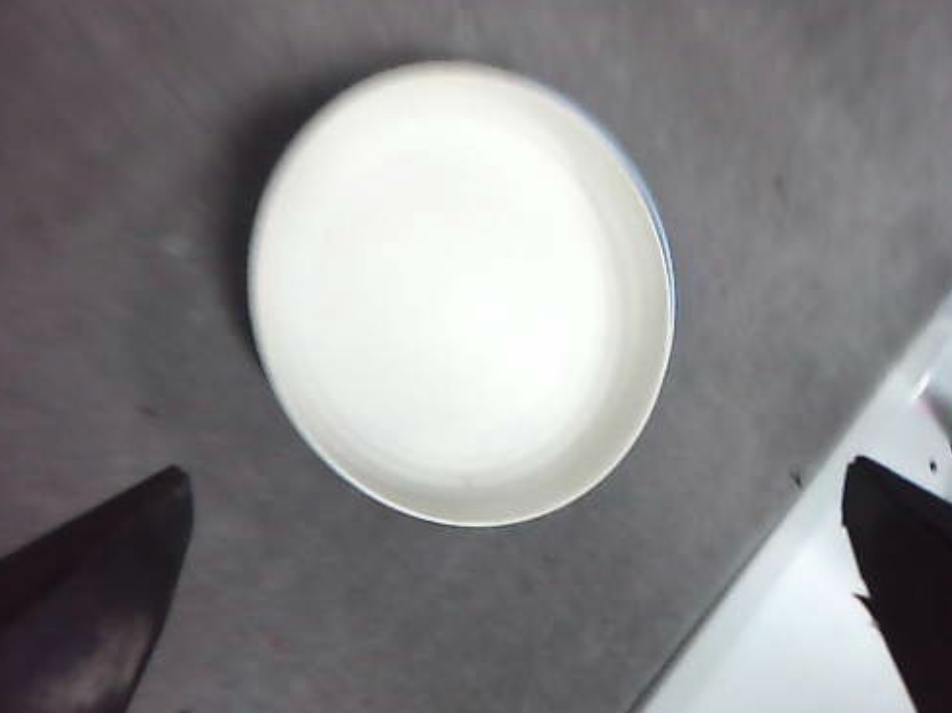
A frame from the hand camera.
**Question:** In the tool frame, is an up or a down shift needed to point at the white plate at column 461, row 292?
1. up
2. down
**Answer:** 2.

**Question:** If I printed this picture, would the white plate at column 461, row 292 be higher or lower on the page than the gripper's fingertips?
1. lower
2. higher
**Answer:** 2.

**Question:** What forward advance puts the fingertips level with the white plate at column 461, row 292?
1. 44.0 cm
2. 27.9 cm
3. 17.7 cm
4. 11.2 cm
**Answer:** 2.

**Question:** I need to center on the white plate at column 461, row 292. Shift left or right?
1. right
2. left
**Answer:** 2.

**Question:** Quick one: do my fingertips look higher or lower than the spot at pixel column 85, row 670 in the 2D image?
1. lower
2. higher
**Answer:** 2.

